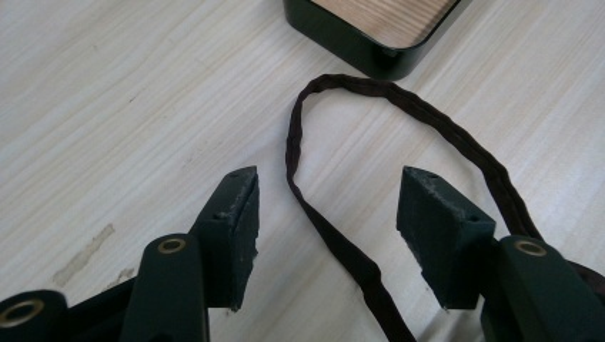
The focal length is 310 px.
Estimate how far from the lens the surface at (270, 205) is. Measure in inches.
Roughly 6.6 in
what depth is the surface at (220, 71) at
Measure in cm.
Roughly 19.5 cm
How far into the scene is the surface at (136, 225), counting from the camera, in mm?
Roughly 167 mm
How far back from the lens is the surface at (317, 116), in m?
Roughly 0.183 m
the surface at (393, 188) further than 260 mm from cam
No
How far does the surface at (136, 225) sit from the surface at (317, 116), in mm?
Roughly 118 mm
